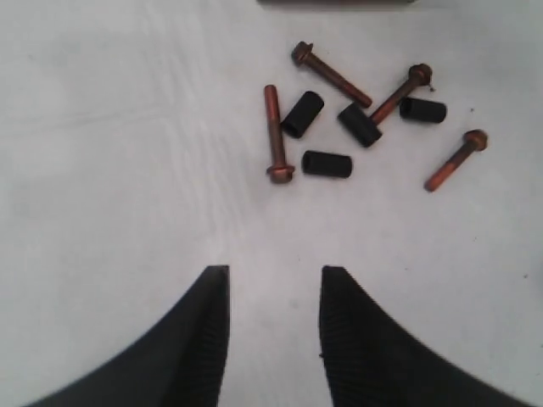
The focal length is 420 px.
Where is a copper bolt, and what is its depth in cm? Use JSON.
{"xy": [476, 139], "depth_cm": 34.0}
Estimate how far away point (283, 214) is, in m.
0.30
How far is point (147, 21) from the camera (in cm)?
29.5
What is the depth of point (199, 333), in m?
0.08
